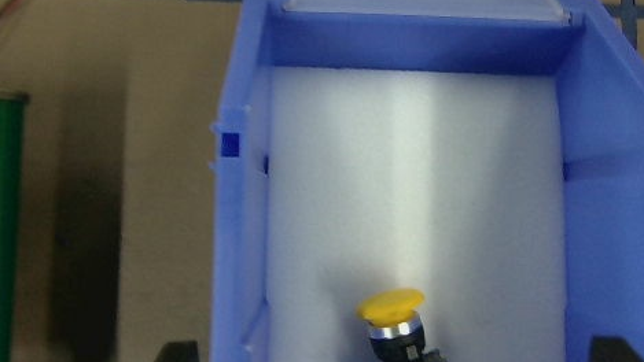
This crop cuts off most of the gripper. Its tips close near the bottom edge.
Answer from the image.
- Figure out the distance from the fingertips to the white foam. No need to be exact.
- ~9 in.
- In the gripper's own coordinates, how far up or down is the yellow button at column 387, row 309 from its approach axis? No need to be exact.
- 2 in down.
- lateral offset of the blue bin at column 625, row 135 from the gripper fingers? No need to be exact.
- 5 in to the right.
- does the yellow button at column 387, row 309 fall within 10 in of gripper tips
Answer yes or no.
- Yes.
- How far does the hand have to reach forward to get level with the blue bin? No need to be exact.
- ~6 in.
